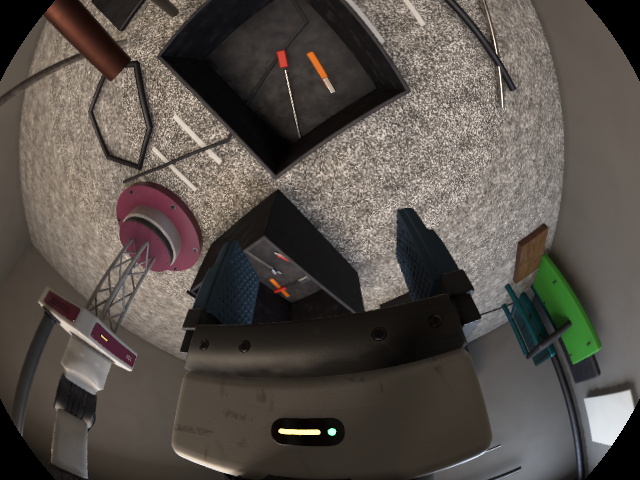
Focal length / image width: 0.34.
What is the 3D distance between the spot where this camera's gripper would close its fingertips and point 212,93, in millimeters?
558

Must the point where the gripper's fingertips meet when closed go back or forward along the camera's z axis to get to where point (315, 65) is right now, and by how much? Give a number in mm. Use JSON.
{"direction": "forward", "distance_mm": 382}

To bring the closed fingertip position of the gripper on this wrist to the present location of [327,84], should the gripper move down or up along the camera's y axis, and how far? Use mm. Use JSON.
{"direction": "up", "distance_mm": 494}

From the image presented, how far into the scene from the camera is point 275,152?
0.590m

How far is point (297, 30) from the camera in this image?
1.413 ft

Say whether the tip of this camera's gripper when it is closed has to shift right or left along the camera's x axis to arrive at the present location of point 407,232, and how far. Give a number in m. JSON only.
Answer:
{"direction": "right", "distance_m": 0.044}

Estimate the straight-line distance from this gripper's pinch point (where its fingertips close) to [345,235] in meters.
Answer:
0.854

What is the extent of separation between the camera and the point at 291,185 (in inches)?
31.92

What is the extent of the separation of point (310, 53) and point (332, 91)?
149 mm

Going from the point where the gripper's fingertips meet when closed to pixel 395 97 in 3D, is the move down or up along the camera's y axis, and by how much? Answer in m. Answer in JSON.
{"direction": "up", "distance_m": 0.325}

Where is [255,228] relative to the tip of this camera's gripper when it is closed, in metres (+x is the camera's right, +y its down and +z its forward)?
(-0.208, -0.042, 0.541)

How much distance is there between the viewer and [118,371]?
4.896 feet

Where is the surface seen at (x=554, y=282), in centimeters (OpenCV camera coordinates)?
(182.0, 33.0, 92.6)

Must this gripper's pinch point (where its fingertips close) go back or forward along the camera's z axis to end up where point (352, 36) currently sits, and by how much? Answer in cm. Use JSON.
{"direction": "forward", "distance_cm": 24.2}

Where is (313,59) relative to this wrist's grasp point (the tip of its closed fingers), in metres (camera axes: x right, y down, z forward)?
(-0.020, -0.561, 0.369)

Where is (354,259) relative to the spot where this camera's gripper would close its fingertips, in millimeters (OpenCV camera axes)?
(175, 93, 947)

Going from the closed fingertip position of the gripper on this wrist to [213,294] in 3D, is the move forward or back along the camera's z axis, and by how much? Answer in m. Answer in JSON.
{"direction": "back", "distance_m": 0.038}

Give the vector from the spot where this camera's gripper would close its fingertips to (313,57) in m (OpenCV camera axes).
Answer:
(-0.020, -0.567, 0.364)
